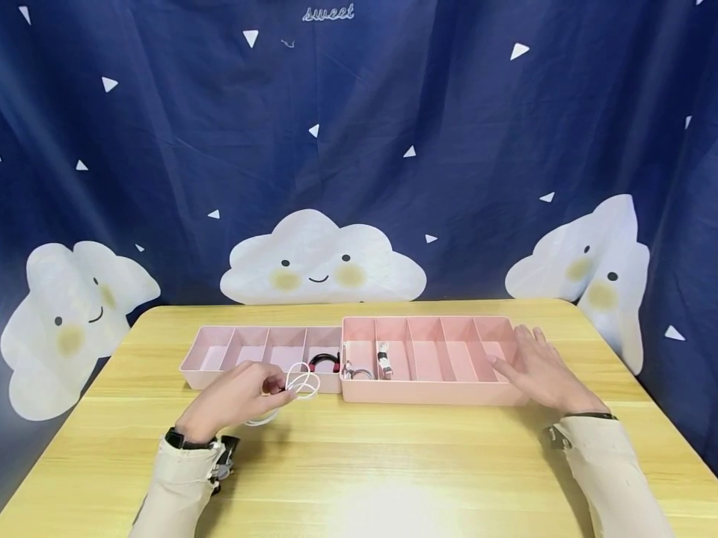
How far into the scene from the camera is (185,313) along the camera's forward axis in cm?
82.0

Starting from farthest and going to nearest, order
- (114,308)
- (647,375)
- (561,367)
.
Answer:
(114,308), (647,375), (561,367)

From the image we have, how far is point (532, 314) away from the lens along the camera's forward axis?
2.593 feet

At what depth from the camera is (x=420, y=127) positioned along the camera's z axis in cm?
60.2

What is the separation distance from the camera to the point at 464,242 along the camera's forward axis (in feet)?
2.439

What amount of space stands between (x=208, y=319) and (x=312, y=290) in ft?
0.816

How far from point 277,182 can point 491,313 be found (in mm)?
550

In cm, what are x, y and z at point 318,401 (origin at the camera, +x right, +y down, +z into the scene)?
(-7.2, 25.7, 60.8)

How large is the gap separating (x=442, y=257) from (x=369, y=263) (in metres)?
0.154

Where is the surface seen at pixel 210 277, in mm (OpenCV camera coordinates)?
(-336, 22, 765)

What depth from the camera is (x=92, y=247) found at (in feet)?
2.239

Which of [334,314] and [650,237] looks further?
[334,314]

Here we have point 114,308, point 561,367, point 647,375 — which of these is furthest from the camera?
point 114,308

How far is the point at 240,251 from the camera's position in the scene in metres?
0.724

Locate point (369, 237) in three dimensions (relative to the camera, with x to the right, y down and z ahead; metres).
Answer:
(0.021, -0.073, 0.740)

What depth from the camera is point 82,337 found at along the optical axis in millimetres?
626

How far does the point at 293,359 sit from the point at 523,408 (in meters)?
0.409

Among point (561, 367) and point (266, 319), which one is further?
point (266, 319)

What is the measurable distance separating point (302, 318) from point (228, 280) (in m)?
0.193

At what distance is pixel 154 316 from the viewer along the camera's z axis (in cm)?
80.5

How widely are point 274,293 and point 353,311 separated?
192 millimetres

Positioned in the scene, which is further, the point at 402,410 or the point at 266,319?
the point at 266,319

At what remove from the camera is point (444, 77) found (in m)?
0.563
